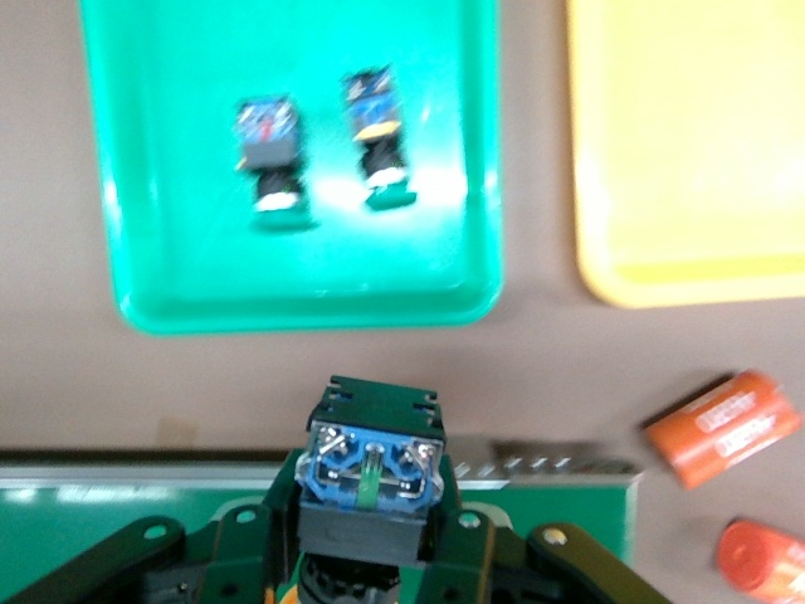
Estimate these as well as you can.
Measure the orange cylinder at 745,414 to the green tray at 174,63, straight line. A rough figure will do.

I get 0.44 m.

Before I go further, how long is the orange cylinder at 745,414? A rough figure will do.

Somewhere around 0.08 m.

